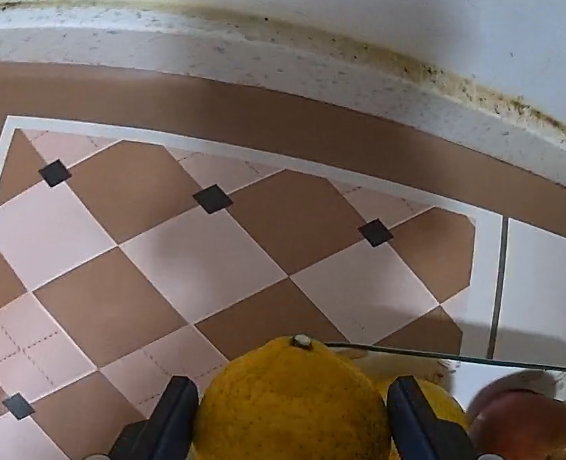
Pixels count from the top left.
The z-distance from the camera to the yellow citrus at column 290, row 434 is 84 millimeters.
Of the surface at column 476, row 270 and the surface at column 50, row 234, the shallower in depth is the surface at column 50, row 234.
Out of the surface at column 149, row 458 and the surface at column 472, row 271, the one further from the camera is the surface at column 472, row 271.
